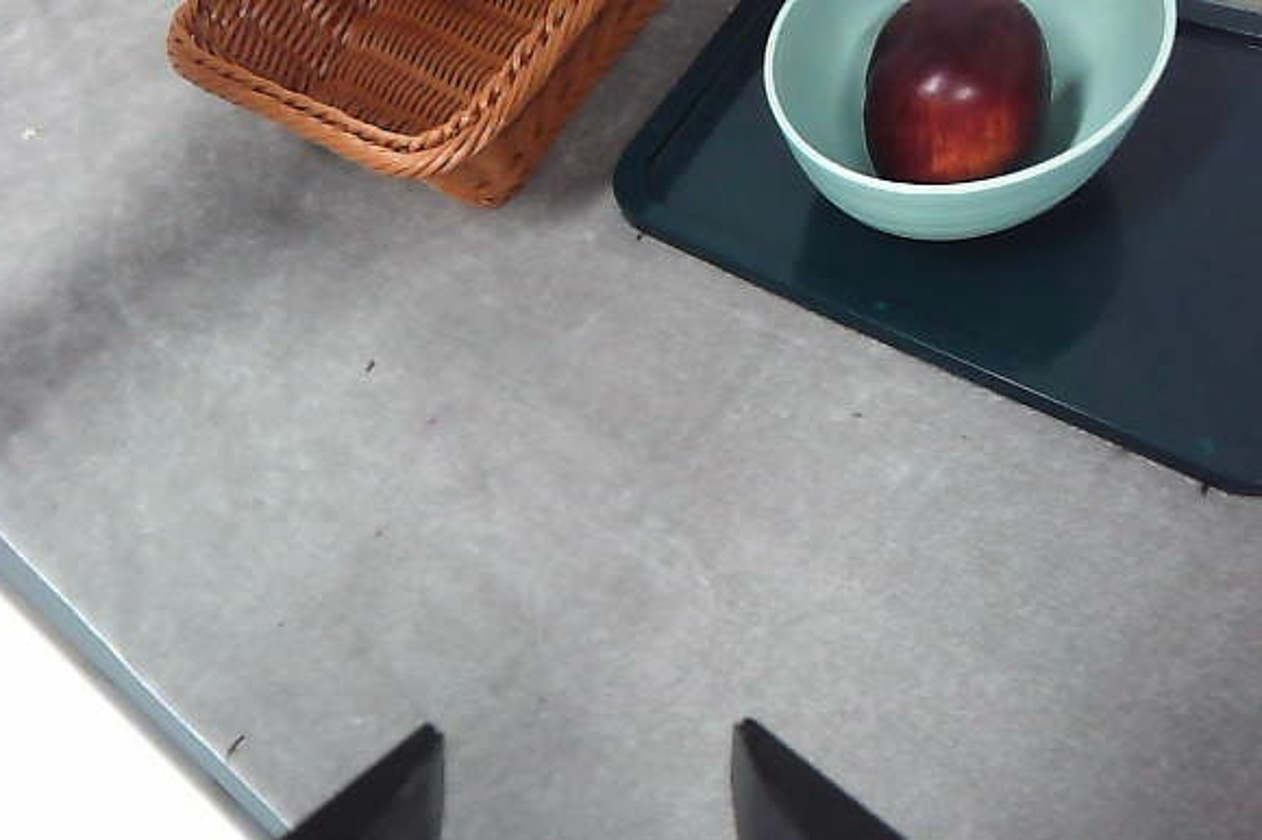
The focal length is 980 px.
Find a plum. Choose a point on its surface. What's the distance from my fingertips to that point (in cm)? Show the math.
Where the fingertips would meet: pixel (590, 755), depth ≈ 12.3 cm
Plum: pixel (954, 81), depth ≈ 30.1 cm
Ahead = object depth − fingertip depth = 30.1 − 12.3 = 17.8 cm
Right of the fingertips ≈ 11.2 cm
Down from the fingertips ≈ -16.4 cm
Total distance = √(ahead² + right² + down²) = √(17.8² + 11.2² + (-16.4)²) = 26.7 cm
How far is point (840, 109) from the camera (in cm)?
35.7
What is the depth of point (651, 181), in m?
0.394
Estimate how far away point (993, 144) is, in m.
0.307
